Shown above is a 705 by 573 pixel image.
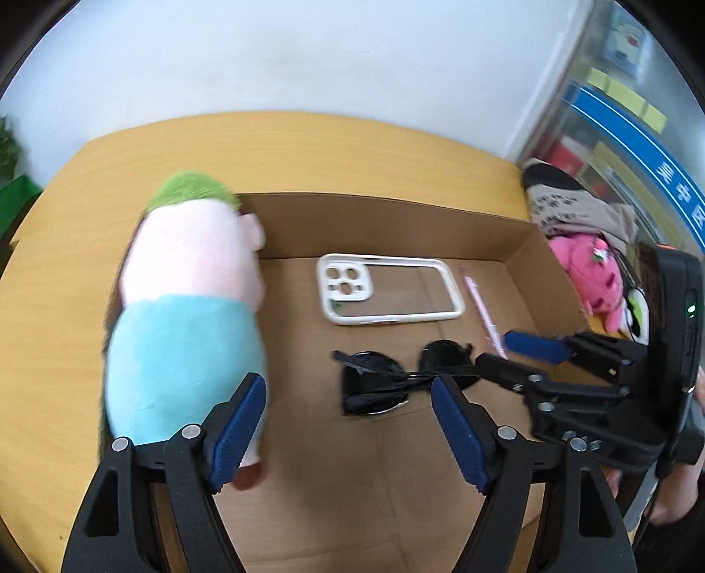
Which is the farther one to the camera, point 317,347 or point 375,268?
point 375,268

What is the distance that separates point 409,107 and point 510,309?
599 mm

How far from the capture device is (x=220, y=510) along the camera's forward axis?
13.3 centimetres

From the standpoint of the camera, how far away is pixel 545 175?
0.537 meters

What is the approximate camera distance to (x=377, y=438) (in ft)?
0.628

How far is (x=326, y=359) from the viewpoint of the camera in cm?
21.7

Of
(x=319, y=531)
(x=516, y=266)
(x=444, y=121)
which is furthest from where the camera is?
(x=444, y=121)

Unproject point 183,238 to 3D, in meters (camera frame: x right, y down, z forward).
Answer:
(-0.088, -0.035, 0.122)

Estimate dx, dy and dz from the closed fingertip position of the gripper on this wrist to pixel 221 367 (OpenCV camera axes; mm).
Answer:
(-58, -6, -18)

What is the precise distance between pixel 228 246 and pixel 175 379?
3.10 inches

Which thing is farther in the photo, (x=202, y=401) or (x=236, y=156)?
(x=236, y=156)

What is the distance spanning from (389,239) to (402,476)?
220 mm

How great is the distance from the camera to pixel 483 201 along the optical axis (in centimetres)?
46.6

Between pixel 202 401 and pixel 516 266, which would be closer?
pixel 202 401

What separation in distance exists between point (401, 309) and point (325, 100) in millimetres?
584

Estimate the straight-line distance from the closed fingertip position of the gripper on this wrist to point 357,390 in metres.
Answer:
0.079

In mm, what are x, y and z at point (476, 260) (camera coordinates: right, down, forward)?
(172, -60, 336)

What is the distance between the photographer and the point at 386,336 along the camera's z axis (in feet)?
0.793

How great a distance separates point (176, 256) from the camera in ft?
0.386

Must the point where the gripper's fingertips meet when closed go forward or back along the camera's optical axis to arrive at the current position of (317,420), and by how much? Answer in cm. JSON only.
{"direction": "forward", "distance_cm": 5.8}

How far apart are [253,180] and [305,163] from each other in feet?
0.317

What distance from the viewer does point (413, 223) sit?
10.01 inches

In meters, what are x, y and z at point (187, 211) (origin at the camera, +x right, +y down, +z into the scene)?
(-0.092, -0.053, 0.128)

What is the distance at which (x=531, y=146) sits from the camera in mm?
657

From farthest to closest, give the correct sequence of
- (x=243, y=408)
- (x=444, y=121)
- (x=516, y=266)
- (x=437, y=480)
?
(x=444, y=121) > (x=516, y=266) > (x=437, y=480) > (x=243, y=408)

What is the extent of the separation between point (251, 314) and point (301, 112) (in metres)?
0.613

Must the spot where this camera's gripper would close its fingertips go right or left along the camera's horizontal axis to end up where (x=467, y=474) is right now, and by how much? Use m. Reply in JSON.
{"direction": "right", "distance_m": 0.037}
